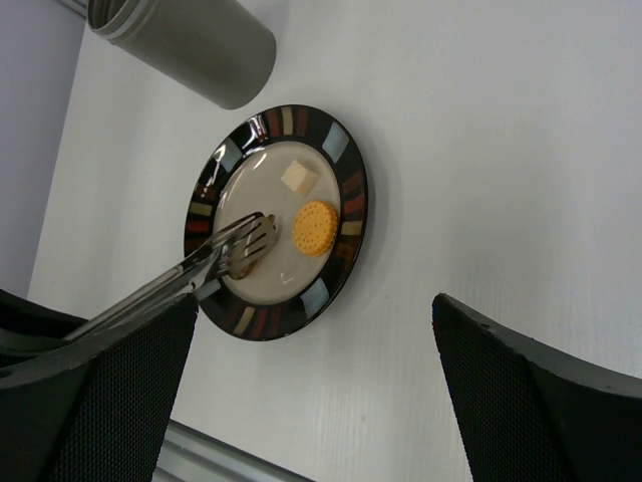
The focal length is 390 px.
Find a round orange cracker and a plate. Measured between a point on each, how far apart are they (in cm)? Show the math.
Round orange cracker: at (315, 221), depth ≈ 33.5 cm
Plate: at (291, 288), depth ≈ 35.0 cm
Offset across the image ≈ 6.3 cm
Depth offset = 35.0 - 33.5 = 1.5 cm
Straight-line distance = sqrt(offset across the image^2 + depth offset^2) = sqrt(6.3^2 + 1.5^2) = 6.5 cm
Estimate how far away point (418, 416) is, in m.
0.28
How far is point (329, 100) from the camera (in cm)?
38.0
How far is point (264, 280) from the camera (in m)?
0.37
